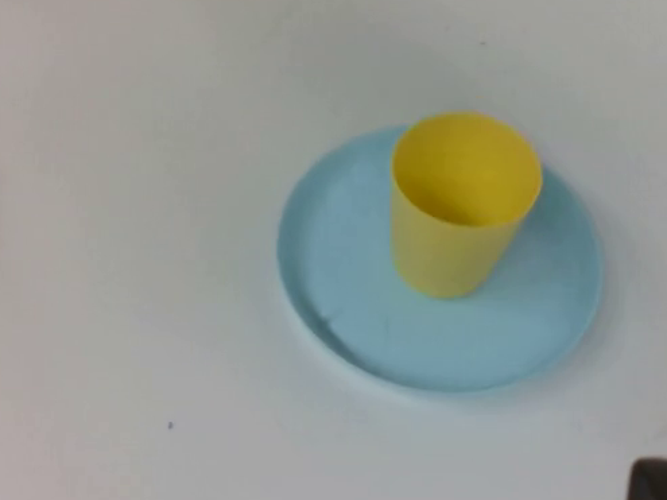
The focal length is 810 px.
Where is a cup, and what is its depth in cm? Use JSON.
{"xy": [465, 170], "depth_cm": 43.8}
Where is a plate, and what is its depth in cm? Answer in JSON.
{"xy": [489, 338], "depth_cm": 44.1}
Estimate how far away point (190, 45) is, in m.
0.537
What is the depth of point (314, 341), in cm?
43.6
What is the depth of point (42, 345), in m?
0.429
